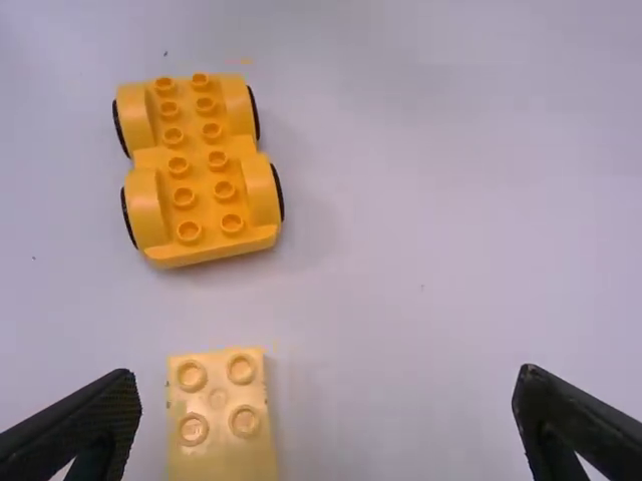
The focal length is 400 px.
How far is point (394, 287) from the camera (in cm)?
17.5
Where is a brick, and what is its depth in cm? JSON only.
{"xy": [219, 420], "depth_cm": 12.4}
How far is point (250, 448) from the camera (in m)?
0.123
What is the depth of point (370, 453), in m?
0.144
